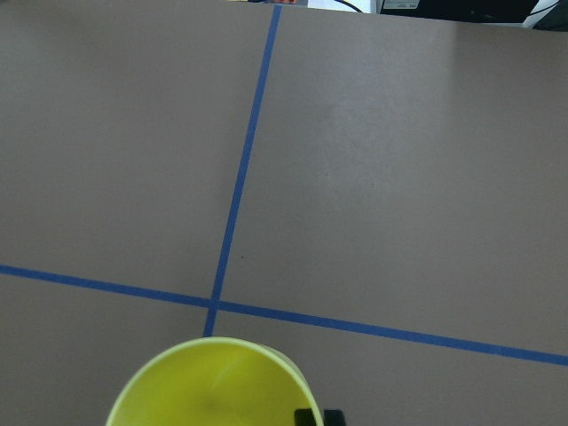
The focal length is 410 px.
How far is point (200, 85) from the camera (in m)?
0.528
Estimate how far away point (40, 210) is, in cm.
49.6
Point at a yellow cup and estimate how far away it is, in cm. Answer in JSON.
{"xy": [209, 381], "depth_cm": 20.6}
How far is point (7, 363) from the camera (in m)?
0.453
